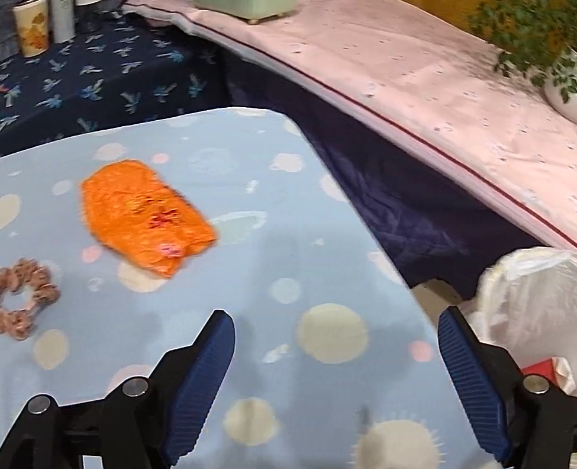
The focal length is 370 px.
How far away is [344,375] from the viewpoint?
247 mm

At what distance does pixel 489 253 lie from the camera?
1.949 ft

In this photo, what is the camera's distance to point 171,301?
273mm

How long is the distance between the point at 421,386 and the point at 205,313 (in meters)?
0.172

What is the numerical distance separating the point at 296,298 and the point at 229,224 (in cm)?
9.6

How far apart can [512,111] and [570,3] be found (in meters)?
0.302

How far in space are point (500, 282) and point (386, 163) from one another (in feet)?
1.267

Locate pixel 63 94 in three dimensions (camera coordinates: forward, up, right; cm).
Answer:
(52.1, 23.6, -40.7)

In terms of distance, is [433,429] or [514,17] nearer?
[433,429]

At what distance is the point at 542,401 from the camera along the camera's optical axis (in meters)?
0.061

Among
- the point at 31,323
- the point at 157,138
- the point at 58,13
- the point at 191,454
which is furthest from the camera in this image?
the point at 58,13

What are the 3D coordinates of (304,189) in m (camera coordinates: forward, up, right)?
(0.373, 0.046, 0.016)

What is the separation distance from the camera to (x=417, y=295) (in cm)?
58.8

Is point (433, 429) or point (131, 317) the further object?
point (131, 317)

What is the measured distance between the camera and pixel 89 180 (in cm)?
30.1

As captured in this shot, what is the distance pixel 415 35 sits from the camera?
710mm

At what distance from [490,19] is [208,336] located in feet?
2.507

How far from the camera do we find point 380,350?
26.2 centimetres

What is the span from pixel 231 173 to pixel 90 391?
0.253 meters

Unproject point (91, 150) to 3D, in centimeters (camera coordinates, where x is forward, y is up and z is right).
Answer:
(38.0, 9.5, -23.7)

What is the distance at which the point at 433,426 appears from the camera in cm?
22.1

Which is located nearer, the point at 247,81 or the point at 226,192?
the point at 226,192

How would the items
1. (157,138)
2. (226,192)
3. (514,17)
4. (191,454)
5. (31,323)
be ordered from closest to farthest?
(191,454) < (31,323) < (226,192) < (157,138) < (514,17)
